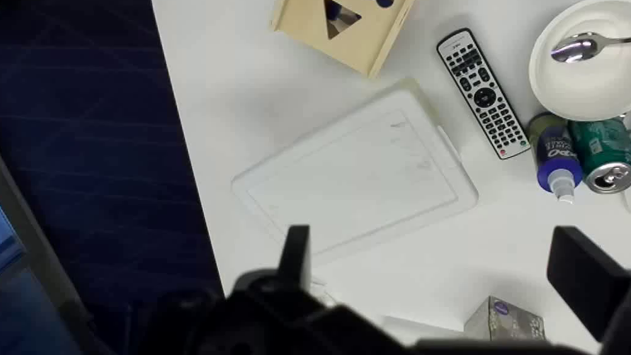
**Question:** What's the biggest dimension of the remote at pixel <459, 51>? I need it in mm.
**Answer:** 201

